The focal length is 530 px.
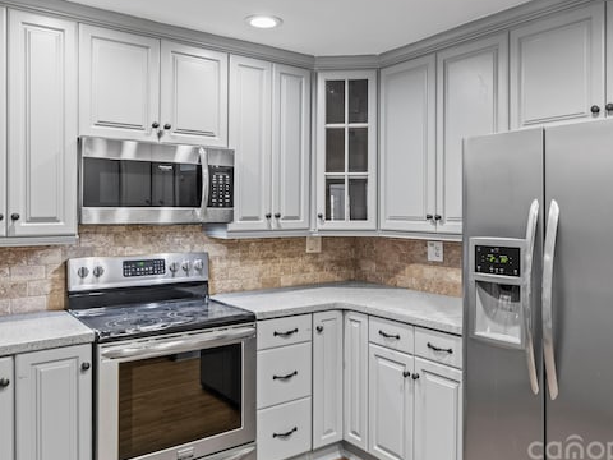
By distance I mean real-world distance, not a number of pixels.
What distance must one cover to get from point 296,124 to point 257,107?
289 millimetres

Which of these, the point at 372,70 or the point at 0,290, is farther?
the point at 372,70

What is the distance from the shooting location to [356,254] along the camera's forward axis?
3.92 meters

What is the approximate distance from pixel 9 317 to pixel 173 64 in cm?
148

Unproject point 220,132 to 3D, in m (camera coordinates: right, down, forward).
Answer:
(-0.48, -0.55, 3.00)

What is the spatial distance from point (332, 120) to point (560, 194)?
1805 mm

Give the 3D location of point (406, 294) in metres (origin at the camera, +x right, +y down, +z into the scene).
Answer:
(0.62, 0.40, 3.25)

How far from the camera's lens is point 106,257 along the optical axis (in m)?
2.91

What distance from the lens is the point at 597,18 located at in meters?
2.12

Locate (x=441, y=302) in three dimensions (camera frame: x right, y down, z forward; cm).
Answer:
(77, 41, 299)

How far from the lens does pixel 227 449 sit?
272 centimetres

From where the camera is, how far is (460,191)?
277 cm

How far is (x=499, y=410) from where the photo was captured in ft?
6.73

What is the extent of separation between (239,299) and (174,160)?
884 mm

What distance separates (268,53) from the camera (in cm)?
314

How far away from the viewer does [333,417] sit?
121 inches

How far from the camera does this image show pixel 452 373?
7.91ft

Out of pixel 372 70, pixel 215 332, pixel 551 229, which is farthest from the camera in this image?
pixel 372 70

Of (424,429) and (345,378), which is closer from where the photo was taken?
(424,429)

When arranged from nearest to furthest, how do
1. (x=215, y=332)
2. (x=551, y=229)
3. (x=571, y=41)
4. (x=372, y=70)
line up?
(x=551, y=229) → (x=571, y=41) → (x=215, y=332) → (x=372, y=70)

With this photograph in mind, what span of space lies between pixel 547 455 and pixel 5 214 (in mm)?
2417

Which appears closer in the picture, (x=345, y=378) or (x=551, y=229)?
(x=551, y=229)

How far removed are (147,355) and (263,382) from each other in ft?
2.22
